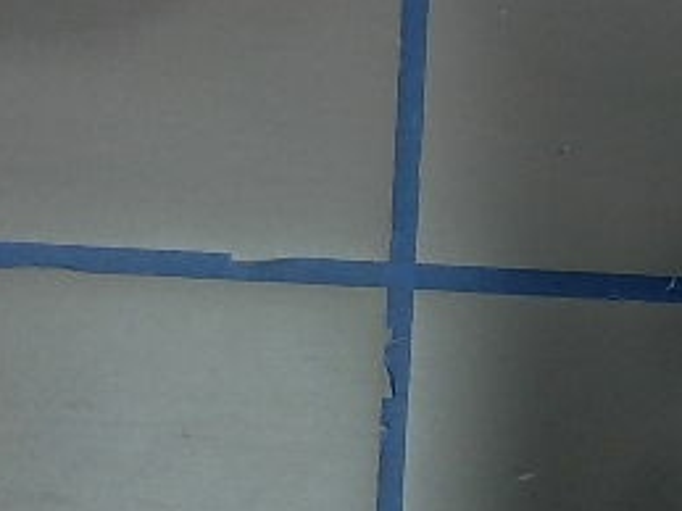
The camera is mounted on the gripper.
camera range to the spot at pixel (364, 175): 46.2 cm.
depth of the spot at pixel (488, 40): 45.4 cm.
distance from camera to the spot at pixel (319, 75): 46.2 cm.
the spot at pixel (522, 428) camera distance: 45.8 cm.
